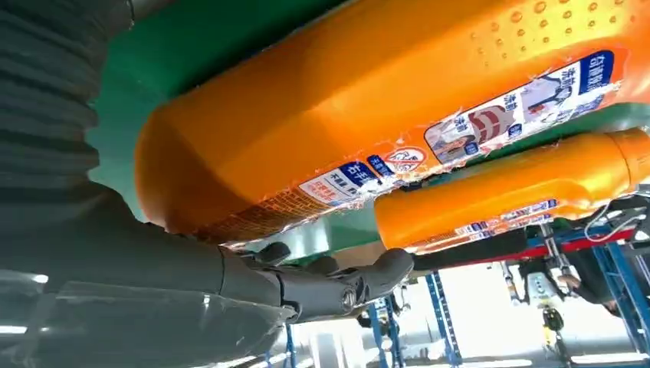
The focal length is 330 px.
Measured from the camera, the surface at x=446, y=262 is 0.755 metres away.
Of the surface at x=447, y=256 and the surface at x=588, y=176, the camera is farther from the surface at x=447, y=256.
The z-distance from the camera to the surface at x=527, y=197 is 0.310 metres.
